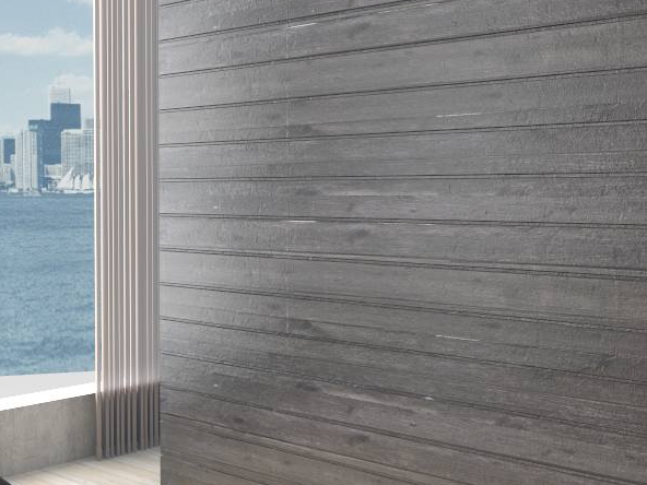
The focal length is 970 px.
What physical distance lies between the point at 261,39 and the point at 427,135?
0.74 m

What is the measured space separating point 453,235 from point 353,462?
0.79 m

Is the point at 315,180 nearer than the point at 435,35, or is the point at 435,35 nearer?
the point at 435,35

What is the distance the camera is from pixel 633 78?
2.35 m

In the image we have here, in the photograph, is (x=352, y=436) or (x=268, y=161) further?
(x=268, y=161)

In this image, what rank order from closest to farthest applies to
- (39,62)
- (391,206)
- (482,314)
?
(482,314) → (391,206) → (39,62)

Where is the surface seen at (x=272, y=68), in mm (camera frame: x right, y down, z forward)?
(-165, -567, 3133)

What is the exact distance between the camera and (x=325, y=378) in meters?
3.04

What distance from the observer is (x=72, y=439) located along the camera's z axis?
12.9 feet

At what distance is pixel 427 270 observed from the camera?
276cm

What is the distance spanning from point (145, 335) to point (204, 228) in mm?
908

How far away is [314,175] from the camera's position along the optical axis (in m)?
3.03

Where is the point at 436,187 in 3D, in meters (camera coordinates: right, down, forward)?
(0.32, -0.16, 2.74)

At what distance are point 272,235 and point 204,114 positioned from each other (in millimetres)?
526

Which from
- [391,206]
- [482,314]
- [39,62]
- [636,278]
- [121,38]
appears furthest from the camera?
[39,62]

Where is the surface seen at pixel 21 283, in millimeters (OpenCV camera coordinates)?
(-9858, 1336, 31366)

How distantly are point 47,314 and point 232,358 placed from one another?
29750 millimetres

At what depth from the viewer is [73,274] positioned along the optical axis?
3190 cm

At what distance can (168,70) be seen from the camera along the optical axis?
3471mm

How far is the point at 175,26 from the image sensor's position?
3438 mm

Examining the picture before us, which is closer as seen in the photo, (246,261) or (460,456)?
(460,456)

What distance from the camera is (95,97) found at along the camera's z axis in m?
3.85

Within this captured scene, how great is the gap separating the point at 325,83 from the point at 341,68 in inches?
3.1
